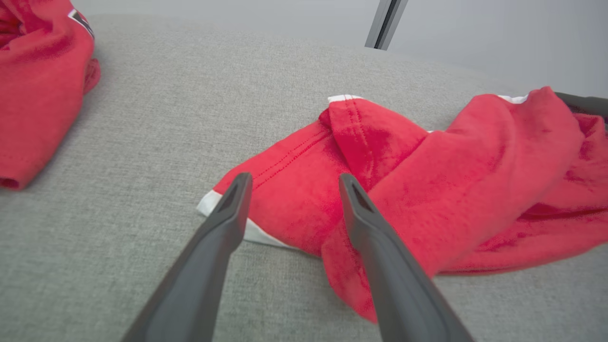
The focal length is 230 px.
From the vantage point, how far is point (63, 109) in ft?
0.48

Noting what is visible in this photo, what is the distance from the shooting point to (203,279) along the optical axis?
6.2 centimetres

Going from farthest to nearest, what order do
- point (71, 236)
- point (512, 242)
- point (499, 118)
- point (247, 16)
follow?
point (247, 16) → point (499, 118) → point (512, 242) → point (71, 236)

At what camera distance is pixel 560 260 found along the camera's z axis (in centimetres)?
14.2

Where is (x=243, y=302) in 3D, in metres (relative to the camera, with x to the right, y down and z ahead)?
(-0.028, 0.064, 0.108)

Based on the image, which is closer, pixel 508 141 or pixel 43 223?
pixel 43 223

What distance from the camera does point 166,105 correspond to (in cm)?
18.3

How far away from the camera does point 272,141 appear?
6.78 inches

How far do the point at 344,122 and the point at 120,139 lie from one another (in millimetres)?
152

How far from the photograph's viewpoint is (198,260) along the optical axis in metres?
0.07

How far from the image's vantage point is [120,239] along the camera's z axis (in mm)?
115

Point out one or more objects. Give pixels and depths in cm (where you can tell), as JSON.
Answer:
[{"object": "shorts", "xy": [428, 180], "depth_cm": 12.6}, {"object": "jersey", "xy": [38, 71]}]

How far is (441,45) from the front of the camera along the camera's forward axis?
657mm

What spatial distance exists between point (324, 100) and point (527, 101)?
7.43 inches

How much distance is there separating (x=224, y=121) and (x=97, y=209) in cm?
9.6

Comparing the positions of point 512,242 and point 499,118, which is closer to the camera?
point 512,242

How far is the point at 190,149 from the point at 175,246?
0.07m

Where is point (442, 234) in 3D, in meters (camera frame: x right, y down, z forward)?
(0.068, 0.034, 0.113)
